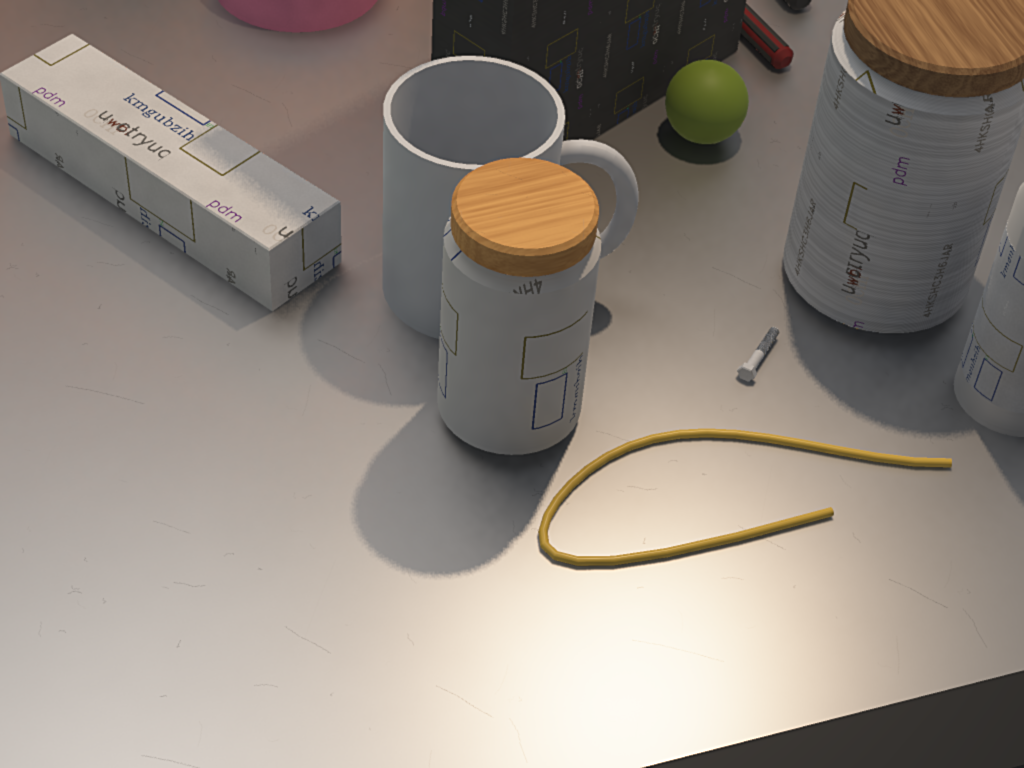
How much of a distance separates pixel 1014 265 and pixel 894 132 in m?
0.075

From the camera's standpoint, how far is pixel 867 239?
80.7 cm

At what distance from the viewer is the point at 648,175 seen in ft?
3.021

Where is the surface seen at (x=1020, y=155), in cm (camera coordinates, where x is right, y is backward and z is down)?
(26.7, -94.9, -12.0)

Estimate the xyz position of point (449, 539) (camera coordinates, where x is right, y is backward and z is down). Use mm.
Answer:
(-26, -752, 65)

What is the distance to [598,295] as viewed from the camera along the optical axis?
85.8cm

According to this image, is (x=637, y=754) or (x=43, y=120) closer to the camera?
(x=637, y=754)

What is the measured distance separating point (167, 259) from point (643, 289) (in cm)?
22.6

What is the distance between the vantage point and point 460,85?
81.8cm

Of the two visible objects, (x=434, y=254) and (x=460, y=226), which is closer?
(x=460, y=226)

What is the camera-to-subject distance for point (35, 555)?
0.734 meters

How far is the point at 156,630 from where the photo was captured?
2.337ft

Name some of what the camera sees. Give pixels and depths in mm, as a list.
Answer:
- bolt (757, 356): 827 mm
- jar (517, 304): 713 mm

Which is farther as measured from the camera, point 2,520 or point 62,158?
point 62,158

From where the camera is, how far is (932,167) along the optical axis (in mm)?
771

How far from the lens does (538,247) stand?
2.291 ft

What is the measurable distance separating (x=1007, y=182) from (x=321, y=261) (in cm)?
35.8

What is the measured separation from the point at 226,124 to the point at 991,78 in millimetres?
391
